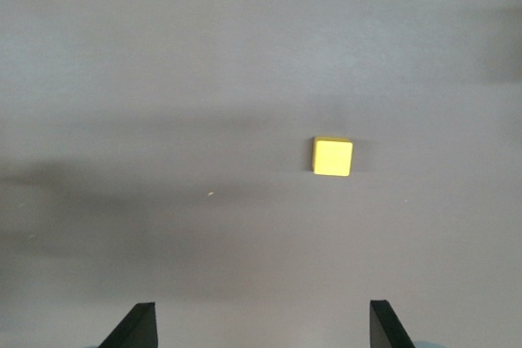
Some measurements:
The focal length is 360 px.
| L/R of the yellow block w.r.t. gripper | Right |
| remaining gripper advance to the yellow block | 36 cm |
